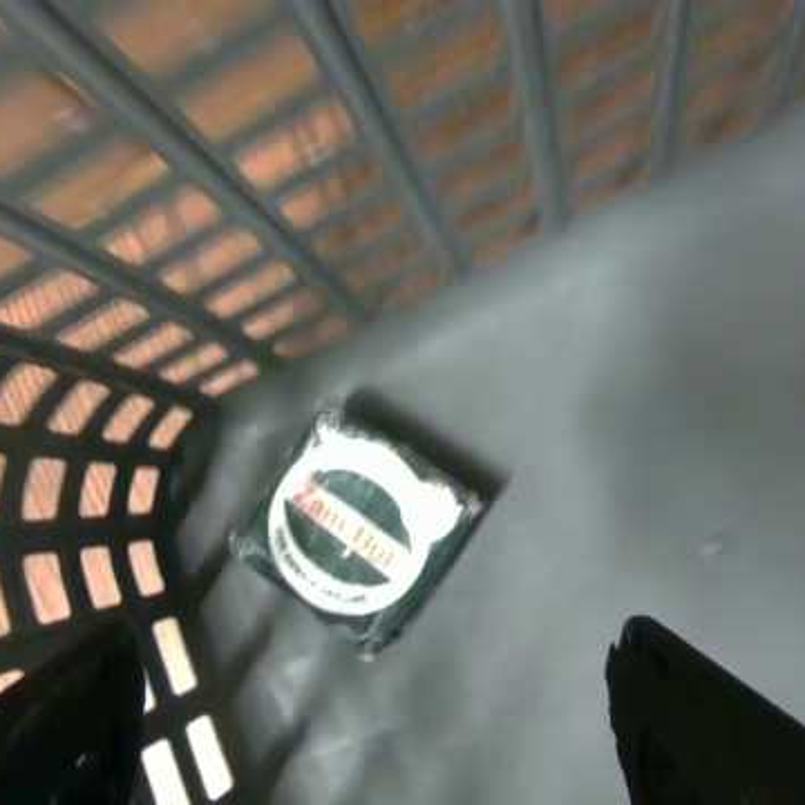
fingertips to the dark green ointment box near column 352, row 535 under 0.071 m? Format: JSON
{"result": false}
